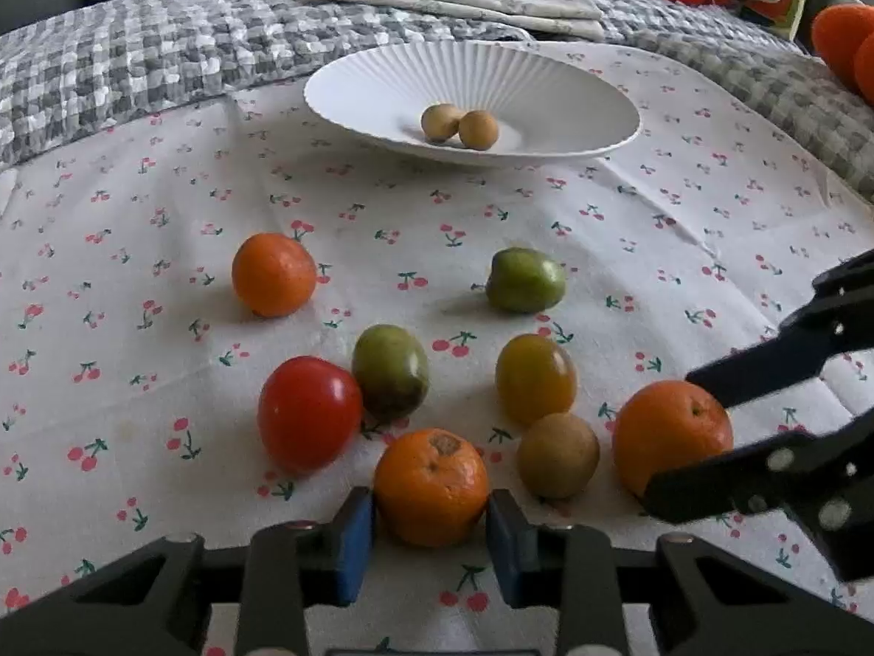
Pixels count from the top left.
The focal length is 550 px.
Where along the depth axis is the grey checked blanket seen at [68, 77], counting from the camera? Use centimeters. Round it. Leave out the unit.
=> 34
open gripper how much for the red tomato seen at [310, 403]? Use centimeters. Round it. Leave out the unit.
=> 3
